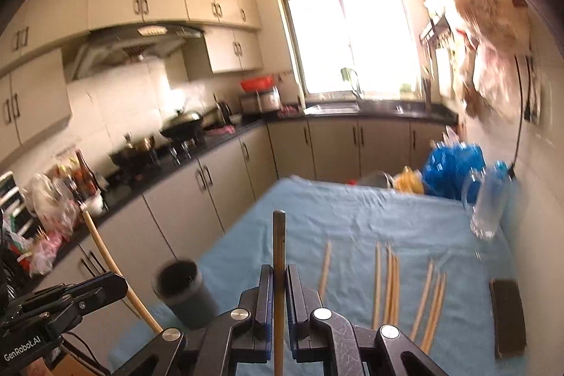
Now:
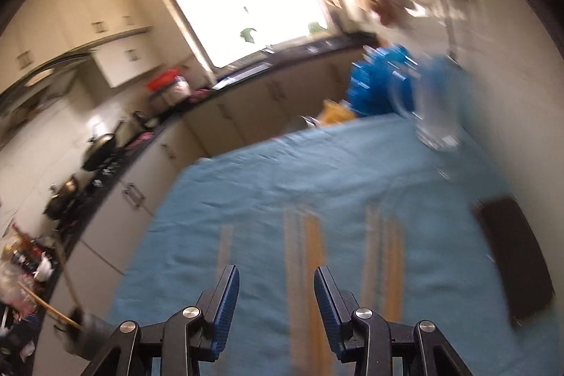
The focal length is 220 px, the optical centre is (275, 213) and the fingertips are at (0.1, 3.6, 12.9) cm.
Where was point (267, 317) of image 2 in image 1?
[357, 312]
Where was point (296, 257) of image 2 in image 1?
[381, 279]
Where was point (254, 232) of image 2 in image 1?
[351, 253]
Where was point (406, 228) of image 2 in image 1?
[448, 281]
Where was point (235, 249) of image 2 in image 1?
[334, 260]
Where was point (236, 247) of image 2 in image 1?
[335, 259]
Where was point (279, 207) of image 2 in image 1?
[370, 242]
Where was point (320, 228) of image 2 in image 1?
[398, 265]
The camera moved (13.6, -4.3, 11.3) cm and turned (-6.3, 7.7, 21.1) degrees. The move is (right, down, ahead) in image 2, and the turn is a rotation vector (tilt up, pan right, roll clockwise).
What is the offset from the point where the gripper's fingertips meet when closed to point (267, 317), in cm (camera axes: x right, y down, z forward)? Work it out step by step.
In image 1: (357, 312)
Lens distortion: too large to triangulate
Depth by eye ~ 22.3 cm
Right of the camera ~ -0.9 cm
Down from the camera ~ 11.5 cm
Offset = (right, down, depth) - fingertips = (-0.9, 11.5, 22.3) - (0.1, 3.6, 12.9) = (-1.0, 7.9, 9.4) cm
Would closing now pinch that exact spot? no
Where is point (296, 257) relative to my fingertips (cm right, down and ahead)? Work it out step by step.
In image 1: (381, 279)
Lens distortion: too large to triangulate
Depth by eye ~ 26.4 cm
Right of the camera = (x - centre x) * depth / focal length = (296 - 275) * 26.4 / 220 = 2.5 cm
Down from the camera = (y - centre y) * depth / focal length = (257 - 213) * 26.4 / 220 = 5.3 cm
Offset = (right, down, depth) - fingertips = (2.5, 5.3, 26.4) - (0.1, 3.6, 12.9) = (2.4, 1.7, 13.5) cm
Would closing now pinch that exact spot? no
